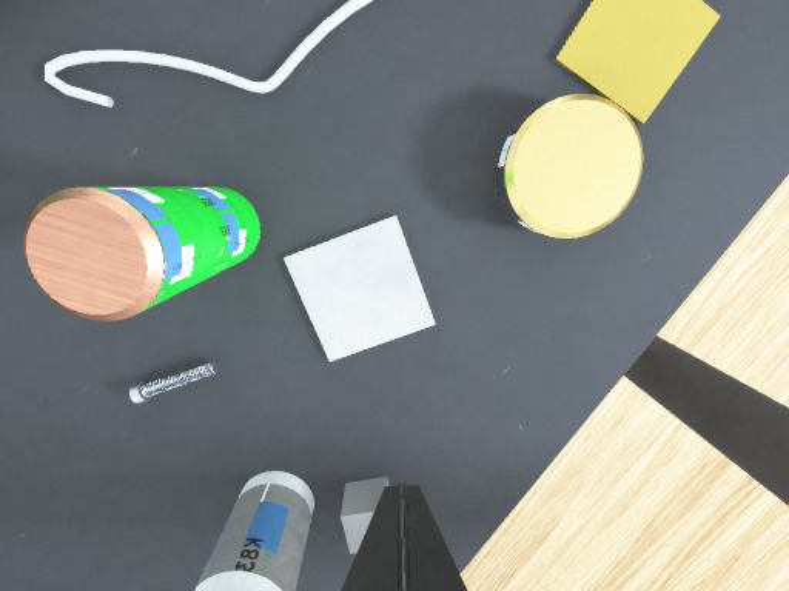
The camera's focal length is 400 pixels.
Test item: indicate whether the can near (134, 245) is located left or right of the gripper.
left
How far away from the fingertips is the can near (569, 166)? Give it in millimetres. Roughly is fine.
214
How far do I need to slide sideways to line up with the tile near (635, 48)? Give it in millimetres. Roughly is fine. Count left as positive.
-150
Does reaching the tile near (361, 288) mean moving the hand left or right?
left
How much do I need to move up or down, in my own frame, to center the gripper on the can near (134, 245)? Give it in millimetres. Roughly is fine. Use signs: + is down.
-64
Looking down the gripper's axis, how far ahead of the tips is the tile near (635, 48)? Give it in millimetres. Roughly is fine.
196
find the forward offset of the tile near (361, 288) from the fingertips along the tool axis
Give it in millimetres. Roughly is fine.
188
